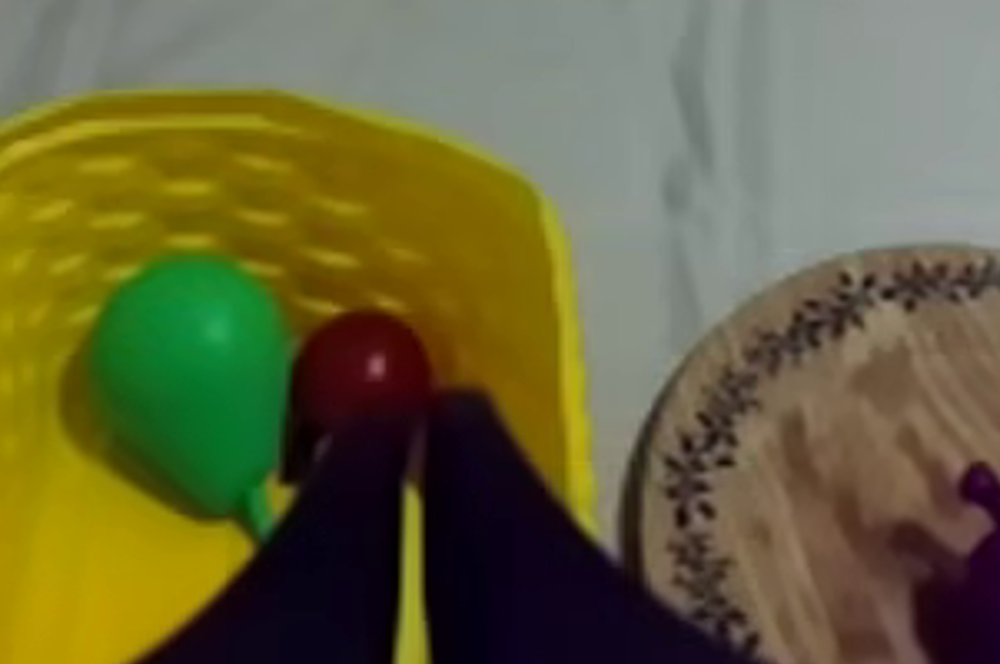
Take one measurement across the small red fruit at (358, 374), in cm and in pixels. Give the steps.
Real size ≈ 5.1 cm
Edge pixels: (290, 413), (421, 340)
Size in the image = √((421 − 290)² + (413 − 340)²) = 150 px
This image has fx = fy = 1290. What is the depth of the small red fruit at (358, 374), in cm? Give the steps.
Depth = focal length × real size ÷ size in the image = 1290 × 5.1 ÷ 150 = 43.9 cm
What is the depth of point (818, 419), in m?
0.469
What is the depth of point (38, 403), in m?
0.439
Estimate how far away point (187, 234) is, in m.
0.456
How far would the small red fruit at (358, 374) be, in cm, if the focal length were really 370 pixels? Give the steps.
Depth = focal length × real size ÷ size in the image = 370 × 5.1 ÷ 150 = 12.6 cm
